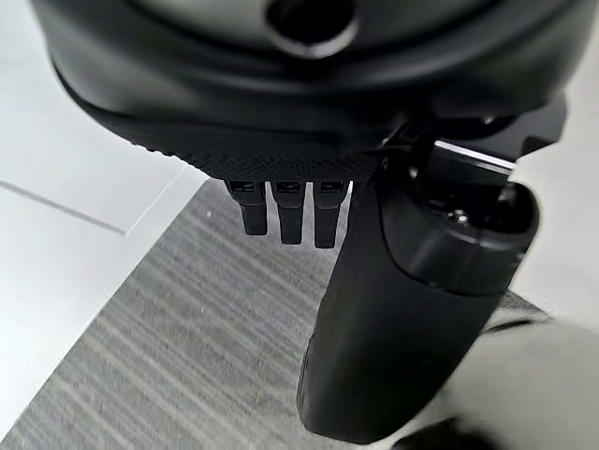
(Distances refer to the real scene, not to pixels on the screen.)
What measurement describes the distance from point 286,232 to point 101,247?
0.540m

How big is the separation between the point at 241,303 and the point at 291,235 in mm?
501

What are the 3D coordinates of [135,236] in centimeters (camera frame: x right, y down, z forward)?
(-37.6, -0.2, 60.5)

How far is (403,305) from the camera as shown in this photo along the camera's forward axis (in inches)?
2.70

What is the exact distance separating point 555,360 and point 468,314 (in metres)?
0.151

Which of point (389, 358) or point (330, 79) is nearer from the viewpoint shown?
point (330, 79)

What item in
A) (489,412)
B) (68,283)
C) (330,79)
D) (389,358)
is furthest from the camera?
(68,283)

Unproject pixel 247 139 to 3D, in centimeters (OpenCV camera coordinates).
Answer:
(-1.4, -2.1, 6.1)

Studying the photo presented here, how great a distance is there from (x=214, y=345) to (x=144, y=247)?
273 mm

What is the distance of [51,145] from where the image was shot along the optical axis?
1.221ft

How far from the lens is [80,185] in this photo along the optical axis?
436 mm

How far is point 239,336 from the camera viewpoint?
0.623 metres

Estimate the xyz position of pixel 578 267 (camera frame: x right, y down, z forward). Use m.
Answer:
(0.368, 0.041, 0.394)

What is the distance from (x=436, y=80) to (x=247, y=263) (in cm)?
62.9

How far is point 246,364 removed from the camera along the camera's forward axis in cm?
61.3

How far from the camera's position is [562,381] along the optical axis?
0.158 metres

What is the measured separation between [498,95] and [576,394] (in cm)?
18.9

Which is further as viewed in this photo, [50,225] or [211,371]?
[211,371]

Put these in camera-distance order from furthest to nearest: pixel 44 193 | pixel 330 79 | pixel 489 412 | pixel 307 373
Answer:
pixel 44 193 → pixel 489 412 → pixel 307 373 → pixel 330 79

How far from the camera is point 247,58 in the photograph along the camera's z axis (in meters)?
0.048

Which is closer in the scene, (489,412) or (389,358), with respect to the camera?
(389,358)

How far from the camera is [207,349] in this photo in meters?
0.621

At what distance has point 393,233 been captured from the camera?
6.4 cm
